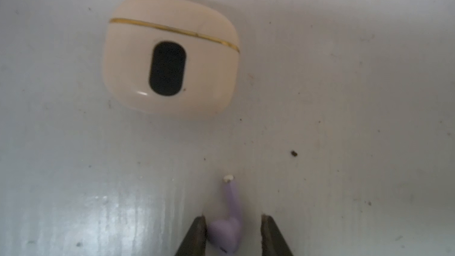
Which direction and how far sideways to align the fingertips with the lilac short-stemmed earbud at <228, 225>? 0.2 cm to the left
Find the depth of the lilac short-stemmed earbud at <228, 225>. 9.8 cm
